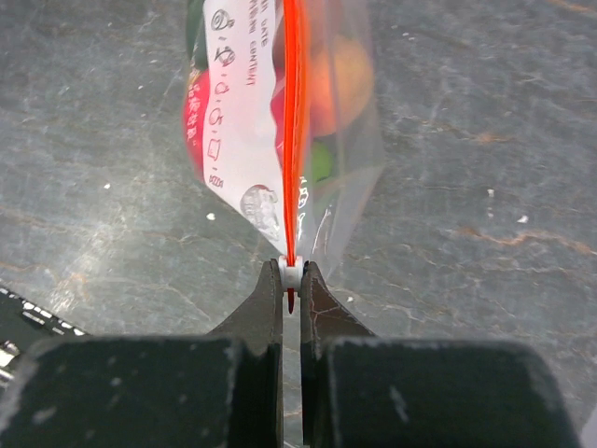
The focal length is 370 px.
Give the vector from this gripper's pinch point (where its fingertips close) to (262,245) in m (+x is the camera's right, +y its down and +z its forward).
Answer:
(-0.032, 0.002, 0.200)

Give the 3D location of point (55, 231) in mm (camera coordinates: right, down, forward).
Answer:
(-219, 6, 326)

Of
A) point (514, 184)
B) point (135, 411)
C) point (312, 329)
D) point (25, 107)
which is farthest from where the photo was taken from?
point (514, 184)

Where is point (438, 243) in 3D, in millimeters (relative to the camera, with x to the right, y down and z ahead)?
(144, 18, 372)

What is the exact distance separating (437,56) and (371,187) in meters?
0.153

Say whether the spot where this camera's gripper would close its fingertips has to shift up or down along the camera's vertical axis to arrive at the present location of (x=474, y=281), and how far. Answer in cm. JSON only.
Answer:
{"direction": "down", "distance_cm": 4.2}

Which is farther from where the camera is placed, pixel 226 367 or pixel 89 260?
pixel 89 260

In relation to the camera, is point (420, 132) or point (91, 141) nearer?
point (91, 141)

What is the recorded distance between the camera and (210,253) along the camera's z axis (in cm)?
34.4

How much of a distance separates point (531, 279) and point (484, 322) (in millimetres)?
70

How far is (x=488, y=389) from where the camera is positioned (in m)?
0.031

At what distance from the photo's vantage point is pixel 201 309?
1.125 ft

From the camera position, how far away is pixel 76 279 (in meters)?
0.329

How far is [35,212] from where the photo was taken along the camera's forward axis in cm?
32.4

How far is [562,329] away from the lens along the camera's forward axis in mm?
392

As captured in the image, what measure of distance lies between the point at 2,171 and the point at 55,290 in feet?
0.379

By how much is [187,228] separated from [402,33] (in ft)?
0.948

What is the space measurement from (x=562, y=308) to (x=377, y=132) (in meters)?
0.278

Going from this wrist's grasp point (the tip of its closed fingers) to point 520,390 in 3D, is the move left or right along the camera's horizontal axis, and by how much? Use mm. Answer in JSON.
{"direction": "right", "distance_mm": 21}

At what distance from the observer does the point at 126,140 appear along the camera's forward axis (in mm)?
333

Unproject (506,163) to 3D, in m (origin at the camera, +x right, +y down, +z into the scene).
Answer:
(0.219, -0.065, 0.381)

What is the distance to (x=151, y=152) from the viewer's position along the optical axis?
33.6cm

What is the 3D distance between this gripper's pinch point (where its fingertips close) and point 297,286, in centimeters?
1.9

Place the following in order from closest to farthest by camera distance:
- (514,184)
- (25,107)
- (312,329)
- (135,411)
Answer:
(135,411), (312,329), (25,107), (514,184)

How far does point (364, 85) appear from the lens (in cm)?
36.1

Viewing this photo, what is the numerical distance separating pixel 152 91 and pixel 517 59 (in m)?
0.374

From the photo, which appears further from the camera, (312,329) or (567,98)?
(567,98)
